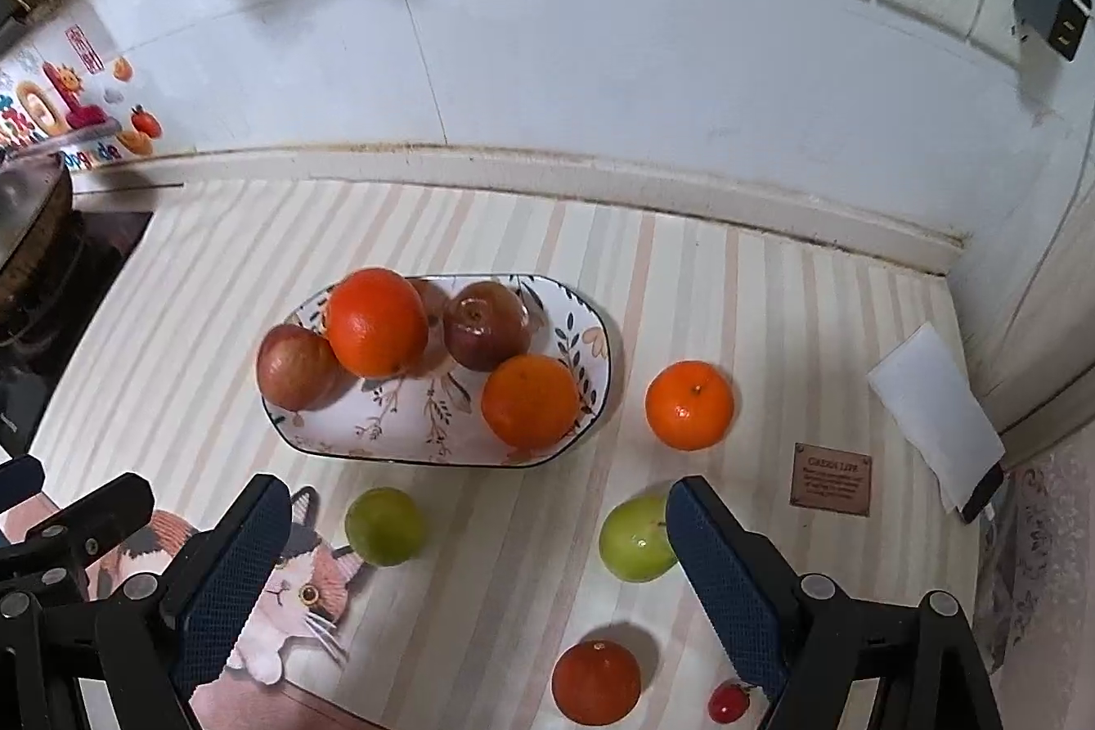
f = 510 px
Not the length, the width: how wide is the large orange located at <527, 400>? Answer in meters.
Around 0.063m, I'd say.

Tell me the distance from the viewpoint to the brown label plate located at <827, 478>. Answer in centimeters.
I'd say 30.0cm.

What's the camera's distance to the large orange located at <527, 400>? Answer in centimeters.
I'd estimate 31.6cm.

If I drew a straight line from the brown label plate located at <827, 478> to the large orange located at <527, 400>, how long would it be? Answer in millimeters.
Best guess: 238mm.

